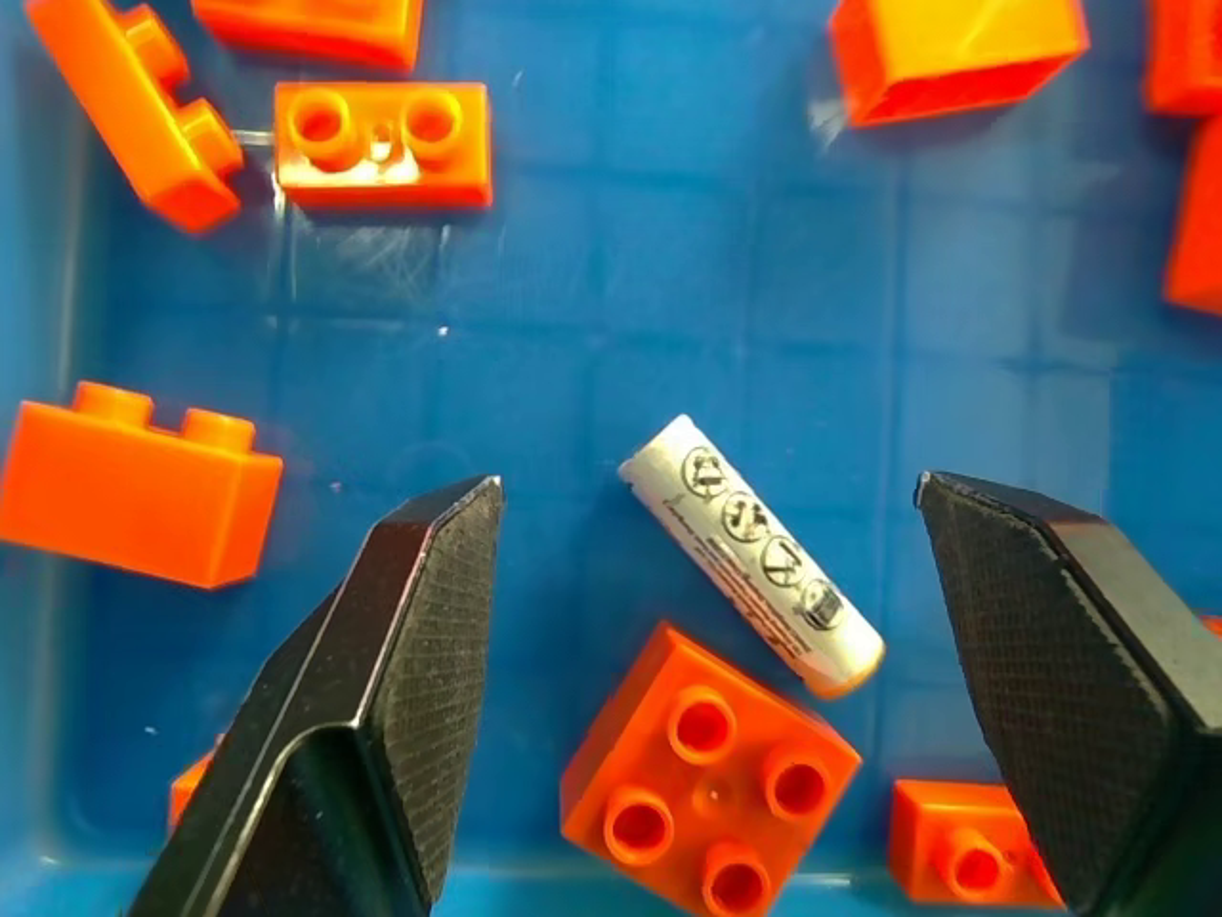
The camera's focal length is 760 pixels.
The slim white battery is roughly 1.5cm across.
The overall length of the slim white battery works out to 5.2cm.
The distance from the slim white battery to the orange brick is 3.2cm.
